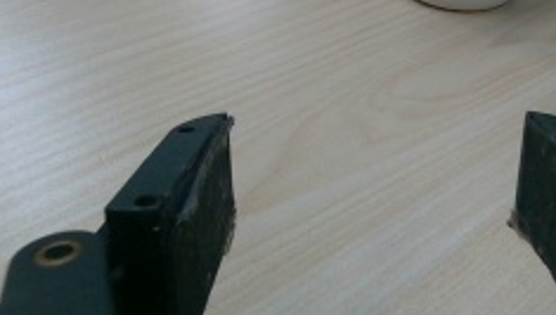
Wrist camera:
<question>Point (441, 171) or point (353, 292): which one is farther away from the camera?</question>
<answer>point (441, 171)</answer>
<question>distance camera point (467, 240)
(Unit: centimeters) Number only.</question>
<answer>15.7</answer>
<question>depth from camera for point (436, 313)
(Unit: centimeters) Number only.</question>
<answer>14.0</answer>
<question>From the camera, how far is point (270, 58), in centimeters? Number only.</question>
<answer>24.0</answer>
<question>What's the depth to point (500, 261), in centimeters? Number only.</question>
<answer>15.0</answer>
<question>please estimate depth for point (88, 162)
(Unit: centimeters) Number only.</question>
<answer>19.1</answer>
